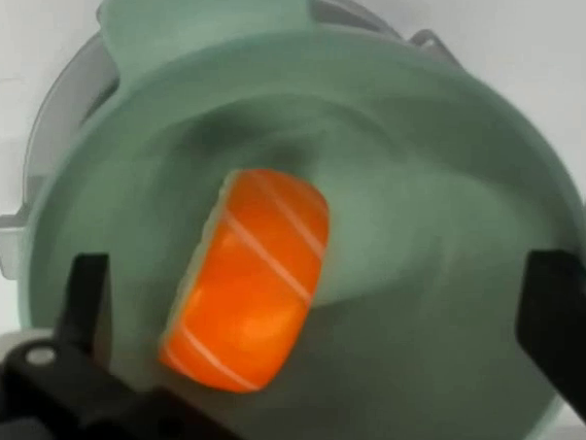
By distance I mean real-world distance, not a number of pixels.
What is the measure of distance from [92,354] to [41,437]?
15 mm

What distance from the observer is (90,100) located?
21.3 centimetres

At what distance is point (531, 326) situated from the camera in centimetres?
16.6

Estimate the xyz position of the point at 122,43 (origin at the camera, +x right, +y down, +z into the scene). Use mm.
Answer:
(-31, -32, 135)

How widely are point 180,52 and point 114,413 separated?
71 mm

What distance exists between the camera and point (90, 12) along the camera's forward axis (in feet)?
0.682

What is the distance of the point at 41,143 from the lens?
0.217 m

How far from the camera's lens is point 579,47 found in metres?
0.220

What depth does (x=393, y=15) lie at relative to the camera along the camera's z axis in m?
0.213

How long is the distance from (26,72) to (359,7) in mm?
97

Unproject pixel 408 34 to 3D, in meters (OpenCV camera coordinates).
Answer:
(0.031, -0.052, 0.215)

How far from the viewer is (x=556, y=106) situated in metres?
0.226

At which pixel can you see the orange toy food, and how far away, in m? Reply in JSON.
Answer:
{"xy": [253, 285], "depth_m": 0.164}

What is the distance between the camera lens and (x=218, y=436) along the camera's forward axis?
89 millimetres
